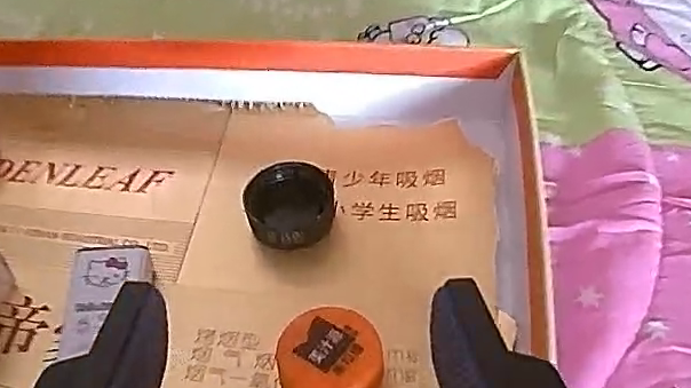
- Up or down in the image: which way must the orange cap seen at [332, 359] move to reach the black cap seen at [292, 204]?
- up
- Is the black cap seen at [292, 204] narrow enough for fingers limited to a 6 cm opening? Answer yes or no.
- yes
